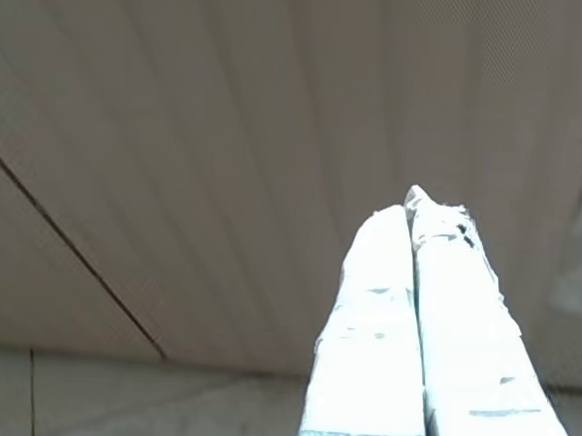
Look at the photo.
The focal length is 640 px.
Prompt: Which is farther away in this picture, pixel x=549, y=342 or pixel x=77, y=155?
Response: pixel x=549, y=342

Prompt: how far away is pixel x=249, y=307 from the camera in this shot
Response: about 63.2cm

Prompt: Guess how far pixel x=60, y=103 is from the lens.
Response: about 42.7cm

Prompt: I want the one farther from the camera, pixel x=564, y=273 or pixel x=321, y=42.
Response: pixel x=564, y=273

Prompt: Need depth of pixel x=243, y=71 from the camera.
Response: about 37.5cm

